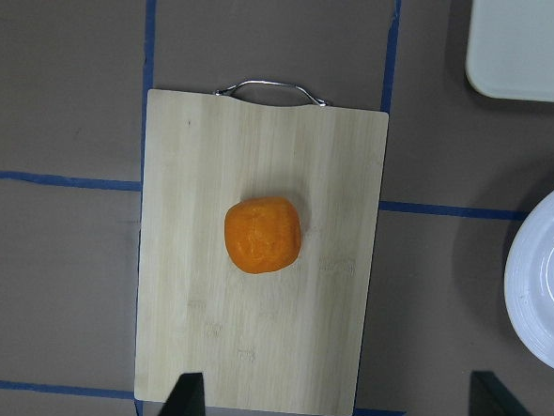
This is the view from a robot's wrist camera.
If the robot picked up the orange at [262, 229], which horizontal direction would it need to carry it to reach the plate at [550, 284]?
Right.

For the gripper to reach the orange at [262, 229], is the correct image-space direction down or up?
Up.

